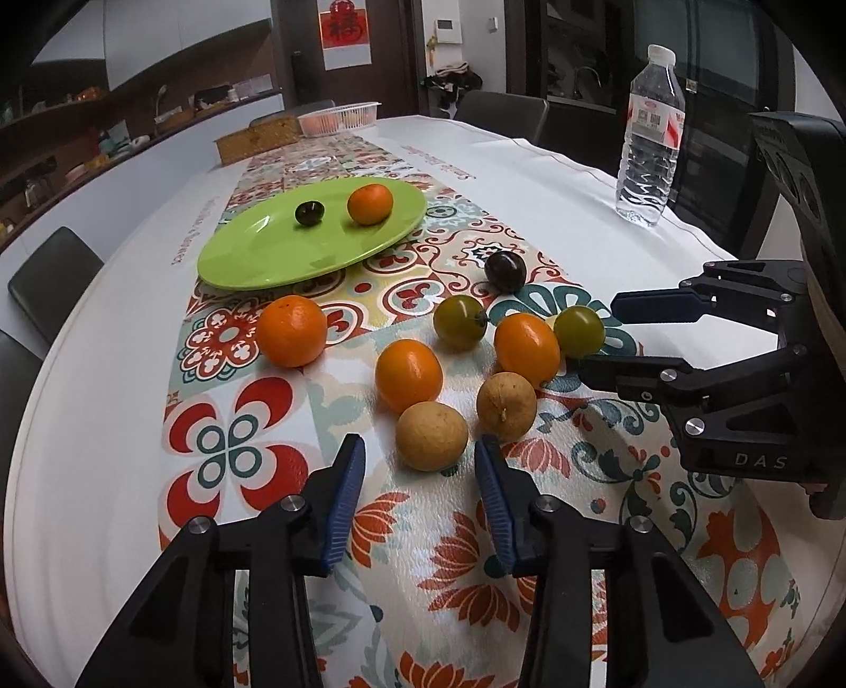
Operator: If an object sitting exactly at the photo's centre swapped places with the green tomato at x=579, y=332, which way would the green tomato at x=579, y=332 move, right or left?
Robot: Left.
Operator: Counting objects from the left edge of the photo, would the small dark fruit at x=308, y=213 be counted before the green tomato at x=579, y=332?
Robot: Yes.
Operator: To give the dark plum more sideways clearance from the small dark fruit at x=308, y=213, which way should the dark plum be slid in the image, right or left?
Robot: Right.
